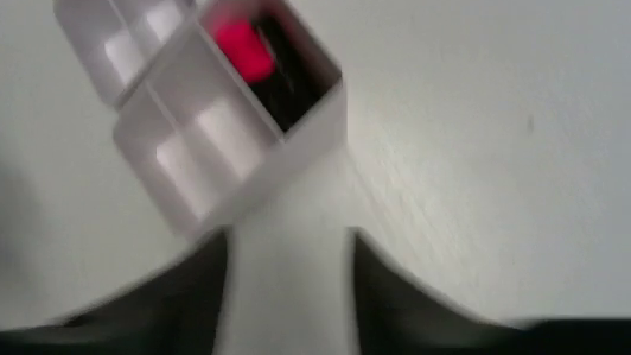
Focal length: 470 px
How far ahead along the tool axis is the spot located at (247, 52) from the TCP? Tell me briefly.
17.0cm from the fingertips.
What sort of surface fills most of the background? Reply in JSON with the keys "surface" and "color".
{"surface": "plain, smooth flat surface", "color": "whitish grey"}
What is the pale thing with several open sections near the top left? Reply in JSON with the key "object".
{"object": "divided storage box"}
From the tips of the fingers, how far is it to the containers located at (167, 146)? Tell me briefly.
My estimate: 26.7cm.
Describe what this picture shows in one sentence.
A blurry view from above shows a pale compartment box with black and bright pinkish-red items in one section, with dark gripper fingers at the bottom of the frame.
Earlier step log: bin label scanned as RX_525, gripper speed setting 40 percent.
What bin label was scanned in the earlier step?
RX_525
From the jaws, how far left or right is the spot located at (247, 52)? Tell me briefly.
Maybe 3.4cm to the left.
